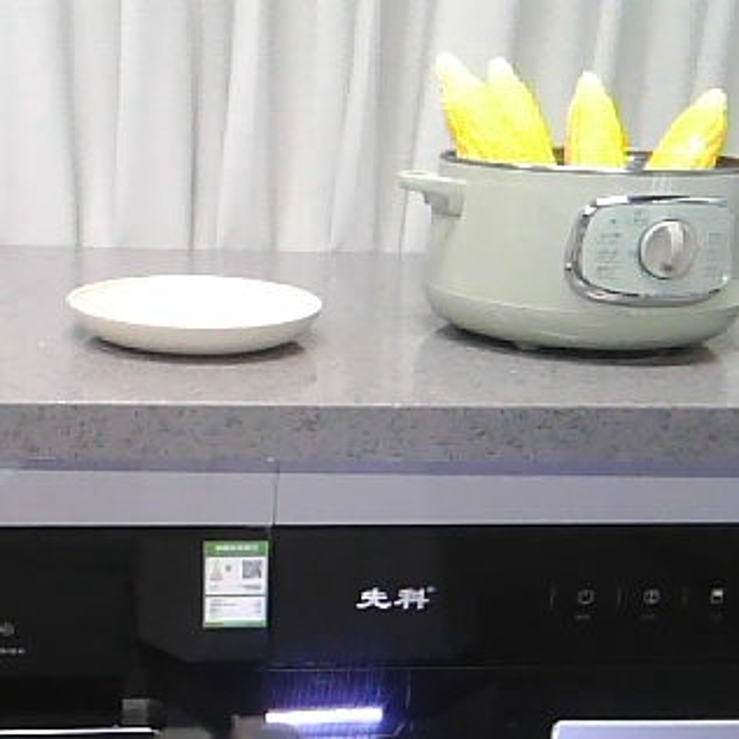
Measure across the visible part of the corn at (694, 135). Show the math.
Actual size ≈ 4.3 cm
Edges: (673, 121), (719, 153)
Size in the image = √((719 − 673)² + (153 − 121)²) = 56 px
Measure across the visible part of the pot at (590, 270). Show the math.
Actual size ≈ 12.4 cm
Edges: (590, 348), (592, 169)
Size in the image = √((592 − 590)² + (348 − 169)²) = 179 px
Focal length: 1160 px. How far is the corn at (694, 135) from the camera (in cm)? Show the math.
Distance = focal length × actual size ÷ size in the image = 1160 × 4.3 ÷ 56 = 89.1 cm
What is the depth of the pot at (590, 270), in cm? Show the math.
Distance = focal length × actual size ÷ size in the image = 1160 × 12.4 ÷ 179 = 80.4 cm
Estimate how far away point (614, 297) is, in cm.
81.0
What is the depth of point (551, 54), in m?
1.28
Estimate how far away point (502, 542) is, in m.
0.79
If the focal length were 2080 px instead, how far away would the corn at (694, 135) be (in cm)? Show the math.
Distance = focal length × actual size ÷ size in the image = 2080 × 4.3 ÷ 56 = 159.7 cm
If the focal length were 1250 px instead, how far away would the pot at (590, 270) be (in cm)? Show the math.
Distance = focal length × actual size ÷ size in the image = 1250 × 12.4 ÷ 179 = 86.6 cm
